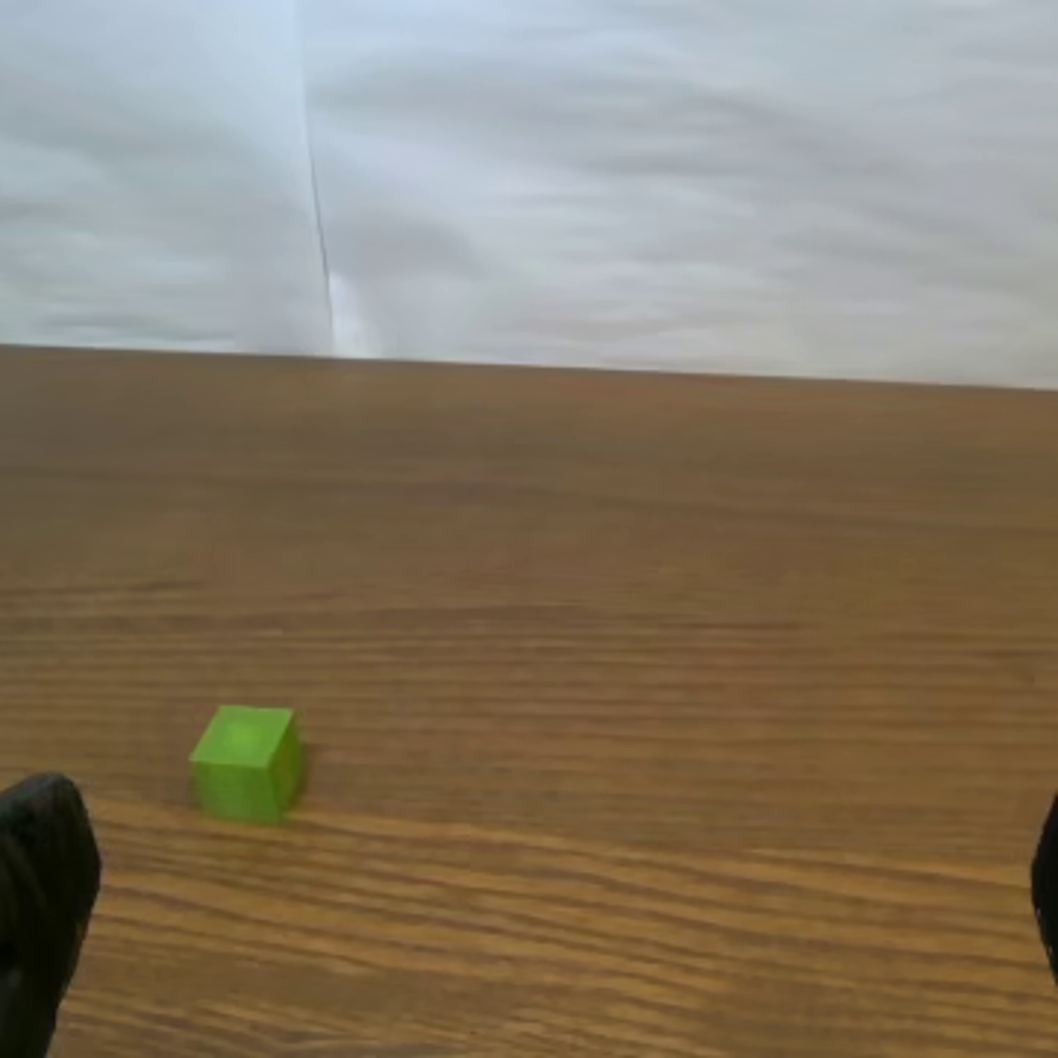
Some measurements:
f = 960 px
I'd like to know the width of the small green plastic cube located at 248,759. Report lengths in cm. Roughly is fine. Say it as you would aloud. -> three centimetres
